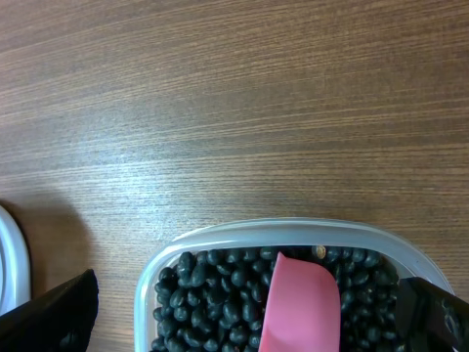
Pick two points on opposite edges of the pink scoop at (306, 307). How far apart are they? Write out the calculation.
Physical span ≈ 3.5 cm
Opposite edges: (268, 301), (340, 314)
Span in the image = √((340 − 268)² + (314 − 301)²) = 73 px
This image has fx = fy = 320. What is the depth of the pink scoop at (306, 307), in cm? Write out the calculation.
Distance from the camera = focal length × physical span / span in the image = 320 × 3.5 / 73 = 15.3 cm
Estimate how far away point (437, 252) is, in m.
0.196
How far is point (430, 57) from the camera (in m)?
0.205
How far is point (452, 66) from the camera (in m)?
0.201
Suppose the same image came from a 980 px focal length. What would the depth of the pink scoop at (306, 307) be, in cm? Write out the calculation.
Distance from the camera = focal length × physical span / span in the image = 980 × 3.5 / 73 = 47.0 cm
